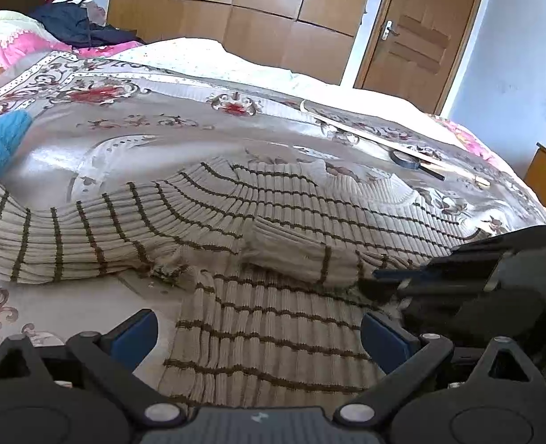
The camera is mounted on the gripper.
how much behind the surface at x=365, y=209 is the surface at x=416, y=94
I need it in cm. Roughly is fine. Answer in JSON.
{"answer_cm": 229}

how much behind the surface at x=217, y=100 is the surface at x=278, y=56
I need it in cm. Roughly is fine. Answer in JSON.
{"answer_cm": 140}

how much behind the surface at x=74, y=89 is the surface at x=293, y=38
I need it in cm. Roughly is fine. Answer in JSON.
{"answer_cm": 140}

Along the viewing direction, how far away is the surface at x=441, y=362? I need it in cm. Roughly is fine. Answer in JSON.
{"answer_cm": 8}

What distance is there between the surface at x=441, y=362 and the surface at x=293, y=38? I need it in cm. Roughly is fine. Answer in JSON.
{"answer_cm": 223}

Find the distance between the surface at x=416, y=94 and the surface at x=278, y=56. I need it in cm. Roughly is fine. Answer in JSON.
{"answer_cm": 142}

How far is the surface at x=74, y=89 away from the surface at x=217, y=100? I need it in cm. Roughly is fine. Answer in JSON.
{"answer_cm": 29}

